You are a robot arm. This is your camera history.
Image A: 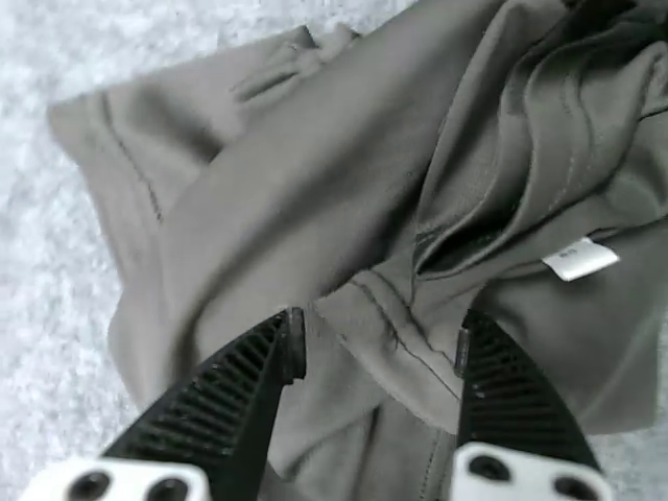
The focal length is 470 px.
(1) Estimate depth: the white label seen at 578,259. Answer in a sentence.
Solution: The picture puts the white label seen at 578,259 at a depth of 0.123 m.
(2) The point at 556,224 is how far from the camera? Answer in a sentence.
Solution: The range from the camera to the point at 556,224 is 0.126 m.
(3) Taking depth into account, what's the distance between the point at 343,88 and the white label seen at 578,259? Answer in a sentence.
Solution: In the real scene, the point at 343,88 and the white label seen at 578,259 are separated by 0.075 m, point to point.
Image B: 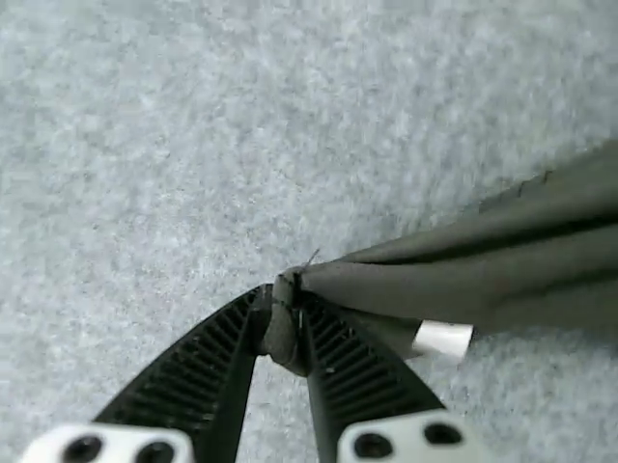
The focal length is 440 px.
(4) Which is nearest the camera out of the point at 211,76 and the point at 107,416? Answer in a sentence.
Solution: Checking the point at 211,76 against the point at 107,416, the one with less depth is the point at 107,416.
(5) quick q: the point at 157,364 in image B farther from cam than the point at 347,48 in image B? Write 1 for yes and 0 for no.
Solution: 0
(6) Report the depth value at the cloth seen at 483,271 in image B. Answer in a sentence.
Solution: The distance from the camera to the cloth seen at 483,271 in image B is 0.139 m.
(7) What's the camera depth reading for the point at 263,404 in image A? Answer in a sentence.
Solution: The distance from the camera to the point at 263,404 in image A comes out to 0.101 m.
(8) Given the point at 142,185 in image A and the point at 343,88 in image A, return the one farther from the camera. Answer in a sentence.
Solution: Between the point at 142,185 in image A and the point at 343,88 in image A, the one lying at greater depth is the point at 142,185 in image A.
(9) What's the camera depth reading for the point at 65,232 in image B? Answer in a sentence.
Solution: The point at 65,232 in image B appears at a camera distance of 0.187 m.
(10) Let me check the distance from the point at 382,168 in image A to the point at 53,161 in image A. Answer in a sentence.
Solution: The straight-line distance between the point at 382,168 in image A and the point at 53,161 in image A is 0.119 m.
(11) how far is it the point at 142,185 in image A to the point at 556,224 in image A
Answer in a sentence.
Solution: Going straight from the point at 142,185 in image A to the point at 556,224 in image A covers 0.129 m.
